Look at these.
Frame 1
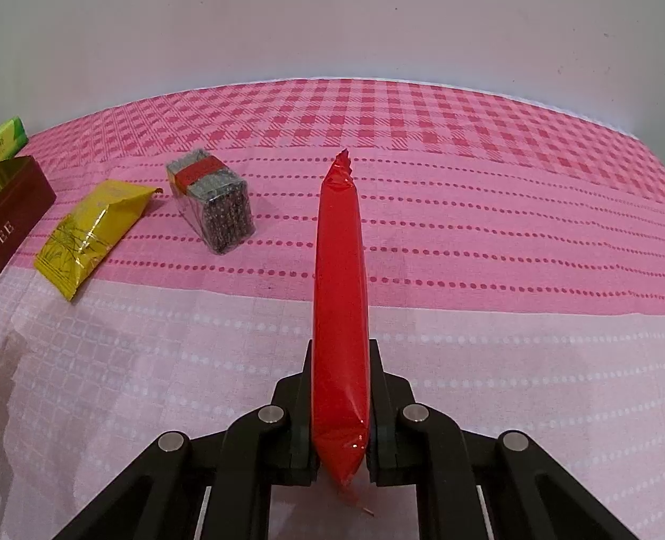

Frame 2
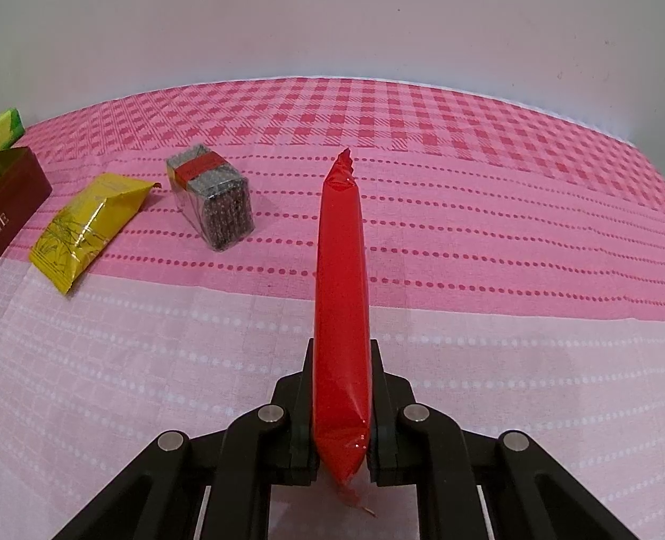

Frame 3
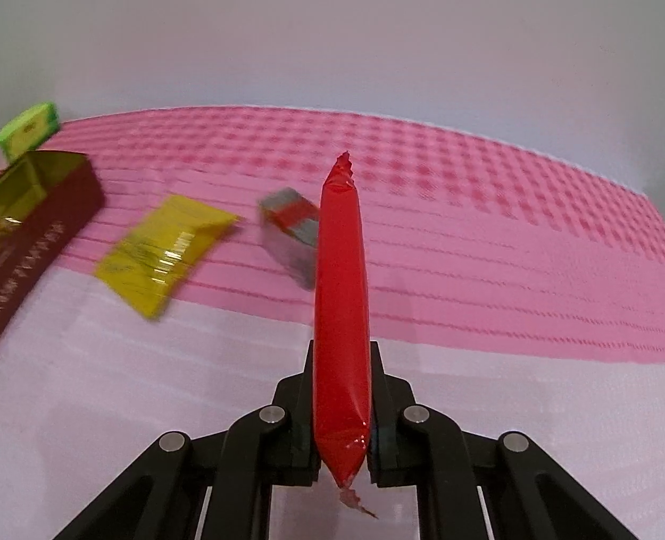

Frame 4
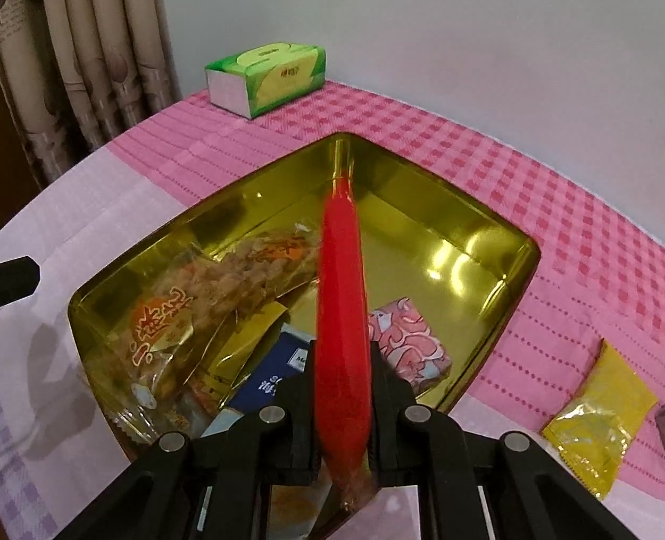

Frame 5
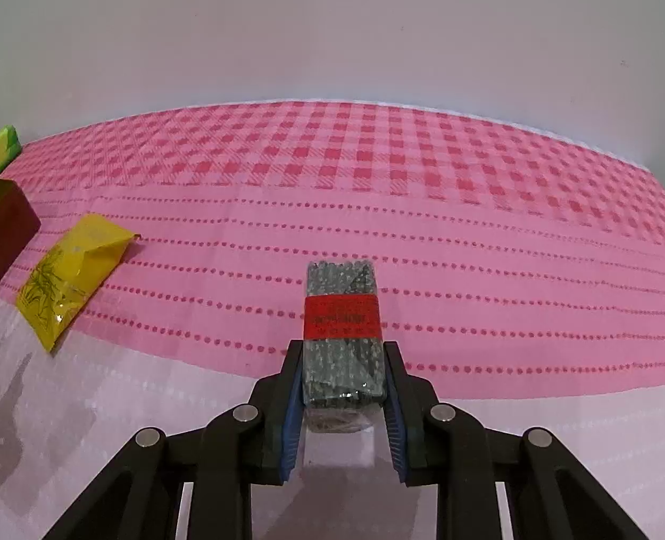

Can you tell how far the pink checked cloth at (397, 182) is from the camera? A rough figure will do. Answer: approximately 0.22 m
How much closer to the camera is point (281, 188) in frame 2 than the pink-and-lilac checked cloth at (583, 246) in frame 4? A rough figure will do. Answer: 0.04 m
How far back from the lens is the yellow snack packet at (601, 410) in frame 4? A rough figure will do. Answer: approximately 0.14 m
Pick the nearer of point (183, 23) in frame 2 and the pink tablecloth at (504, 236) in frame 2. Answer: the pink tablecloth at (504, 236) in frame 2
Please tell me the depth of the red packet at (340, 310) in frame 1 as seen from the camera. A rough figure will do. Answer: approximately 0.09 m
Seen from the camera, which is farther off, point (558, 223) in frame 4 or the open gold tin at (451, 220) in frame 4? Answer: point (558, 223) in frame 4
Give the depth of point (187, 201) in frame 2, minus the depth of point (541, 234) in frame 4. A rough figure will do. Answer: -0.08 m
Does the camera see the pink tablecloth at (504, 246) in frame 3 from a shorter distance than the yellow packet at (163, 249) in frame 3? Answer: no
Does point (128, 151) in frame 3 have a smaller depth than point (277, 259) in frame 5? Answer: no
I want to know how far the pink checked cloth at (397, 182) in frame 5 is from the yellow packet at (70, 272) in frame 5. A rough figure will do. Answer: approximately 0.22 m
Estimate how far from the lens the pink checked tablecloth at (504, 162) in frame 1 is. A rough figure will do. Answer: approximately 0.22 m
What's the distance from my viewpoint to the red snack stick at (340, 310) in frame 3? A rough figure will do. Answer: approximately 0.09 m
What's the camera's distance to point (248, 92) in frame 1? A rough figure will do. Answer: approximately 0.32 m
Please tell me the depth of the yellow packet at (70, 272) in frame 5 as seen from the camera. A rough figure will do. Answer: approximately 0.15 m
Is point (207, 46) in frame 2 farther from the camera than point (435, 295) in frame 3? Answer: yes
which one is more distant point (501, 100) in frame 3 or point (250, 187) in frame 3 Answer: point (501, 100) in frame 3
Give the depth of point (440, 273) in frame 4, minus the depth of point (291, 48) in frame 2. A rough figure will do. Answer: -0.09 m
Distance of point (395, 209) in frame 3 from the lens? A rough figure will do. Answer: approximately 0.25 m
